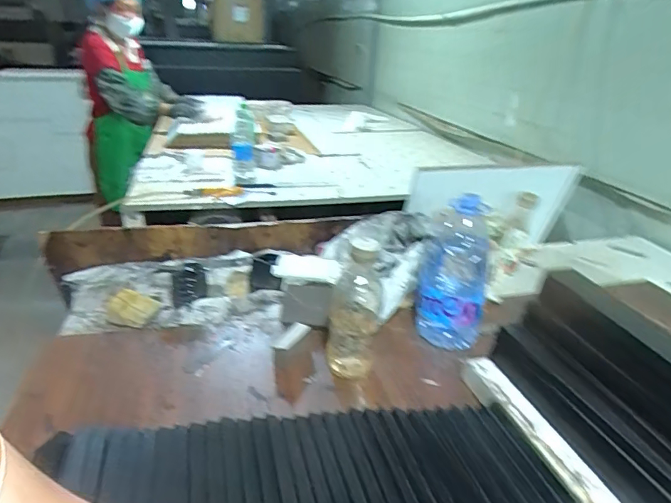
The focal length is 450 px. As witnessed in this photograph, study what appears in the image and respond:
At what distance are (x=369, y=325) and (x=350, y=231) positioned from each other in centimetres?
30.0

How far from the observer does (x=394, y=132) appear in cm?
217.3

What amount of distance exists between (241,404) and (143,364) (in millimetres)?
178

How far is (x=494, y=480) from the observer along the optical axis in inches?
19.04

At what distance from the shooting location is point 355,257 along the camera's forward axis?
59.4 cm

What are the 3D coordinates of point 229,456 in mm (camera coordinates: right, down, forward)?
(-115, 222, 492)

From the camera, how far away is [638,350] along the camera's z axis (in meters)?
0.436

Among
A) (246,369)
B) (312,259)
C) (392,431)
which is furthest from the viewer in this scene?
(312,259)

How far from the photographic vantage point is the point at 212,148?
1632 mm

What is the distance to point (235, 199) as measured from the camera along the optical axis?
4.401 ft

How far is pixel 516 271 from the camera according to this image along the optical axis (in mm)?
1013

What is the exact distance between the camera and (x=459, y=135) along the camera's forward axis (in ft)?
6.054

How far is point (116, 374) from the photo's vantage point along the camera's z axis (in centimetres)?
65.6

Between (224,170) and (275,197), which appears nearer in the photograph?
(275,197)

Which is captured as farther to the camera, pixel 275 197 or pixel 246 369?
pixel 275 197

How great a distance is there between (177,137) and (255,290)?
1.102 metres

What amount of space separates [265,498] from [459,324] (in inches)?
15.59

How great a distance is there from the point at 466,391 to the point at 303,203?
85.3 centimetres

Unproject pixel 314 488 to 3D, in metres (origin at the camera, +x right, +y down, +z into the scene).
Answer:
(-0.021, 0.242, 0.464)

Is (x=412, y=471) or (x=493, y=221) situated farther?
(x=493, y=221)

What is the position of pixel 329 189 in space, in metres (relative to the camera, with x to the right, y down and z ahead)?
(-0.019, -0.200, 1.469)

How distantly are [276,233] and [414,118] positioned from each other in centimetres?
138.7

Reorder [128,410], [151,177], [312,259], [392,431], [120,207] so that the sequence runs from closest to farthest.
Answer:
[392,431] → [128,410] → [312,259] → [120,207] → [151,177]
